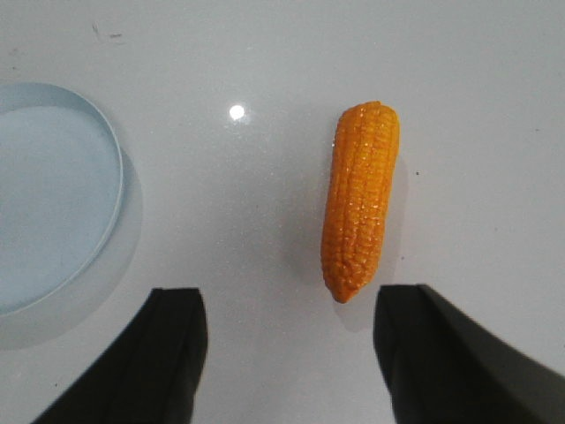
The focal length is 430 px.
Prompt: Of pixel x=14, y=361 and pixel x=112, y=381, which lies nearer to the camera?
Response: Pixel x=112, y=381

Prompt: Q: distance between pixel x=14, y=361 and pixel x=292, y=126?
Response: 0.259 meters

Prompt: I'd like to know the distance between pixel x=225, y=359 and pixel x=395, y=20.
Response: 0.296 meters

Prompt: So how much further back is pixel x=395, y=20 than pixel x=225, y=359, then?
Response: 0.071 meters

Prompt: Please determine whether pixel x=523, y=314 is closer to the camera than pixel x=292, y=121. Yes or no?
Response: Yes

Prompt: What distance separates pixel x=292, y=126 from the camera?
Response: 0.341 meters

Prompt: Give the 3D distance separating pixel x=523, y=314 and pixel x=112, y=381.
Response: 0.282 meters

